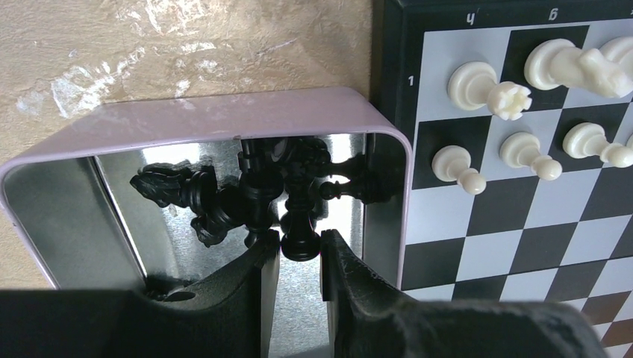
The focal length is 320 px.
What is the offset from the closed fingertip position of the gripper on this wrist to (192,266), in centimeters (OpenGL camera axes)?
(-5.8, -1.8, -1.5)

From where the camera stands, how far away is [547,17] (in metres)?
0.112

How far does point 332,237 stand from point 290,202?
0.88 inches

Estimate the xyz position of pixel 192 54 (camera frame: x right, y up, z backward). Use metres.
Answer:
(-0.048, 0.047, -0.118)

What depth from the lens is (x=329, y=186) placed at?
13.8 cm

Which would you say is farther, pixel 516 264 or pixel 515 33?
pixel 516 264

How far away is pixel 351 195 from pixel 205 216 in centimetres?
6.6

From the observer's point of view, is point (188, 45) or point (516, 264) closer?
point (188, 45)

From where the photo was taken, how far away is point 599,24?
0.116 m

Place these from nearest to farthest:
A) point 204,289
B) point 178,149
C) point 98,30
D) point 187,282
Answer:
point 204,289
point 98,30
point 178,149
point 187,282

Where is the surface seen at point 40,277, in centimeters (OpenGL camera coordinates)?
(-13.7, -4.6, -15.5)

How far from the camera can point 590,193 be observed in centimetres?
15.7

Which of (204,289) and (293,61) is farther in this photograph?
(293,61)

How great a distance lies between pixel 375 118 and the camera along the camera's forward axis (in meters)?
0.094

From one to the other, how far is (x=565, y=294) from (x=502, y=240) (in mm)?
76

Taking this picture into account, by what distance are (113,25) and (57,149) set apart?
2.12 inches

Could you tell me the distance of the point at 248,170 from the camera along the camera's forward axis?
0.408ft

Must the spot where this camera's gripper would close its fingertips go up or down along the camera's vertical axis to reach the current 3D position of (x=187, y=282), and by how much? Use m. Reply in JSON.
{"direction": "down", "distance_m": 0.028}

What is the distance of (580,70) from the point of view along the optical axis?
0.335 feet

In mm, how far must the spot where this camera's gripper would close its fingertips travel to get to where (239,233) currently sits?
34

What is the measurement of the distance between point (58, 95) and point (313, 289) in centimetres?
14.6

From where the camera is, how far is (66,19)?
4.22 inches

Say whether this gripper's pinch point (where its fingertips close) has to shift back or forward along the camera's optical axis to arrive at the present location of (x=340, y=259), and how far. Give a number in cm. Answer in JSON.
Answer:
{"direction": "back", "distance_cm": 4.6}

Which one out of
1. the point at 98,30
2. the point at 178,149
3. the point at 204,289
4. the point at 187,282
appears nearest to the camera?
the point at 204,289

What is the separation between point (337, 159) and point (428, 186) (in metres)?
0.042

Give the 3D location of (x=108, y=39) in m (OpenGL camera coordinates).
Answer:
(-0.075, 0.050, -0.112)

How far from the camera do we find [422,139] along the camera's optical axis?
13.0cm
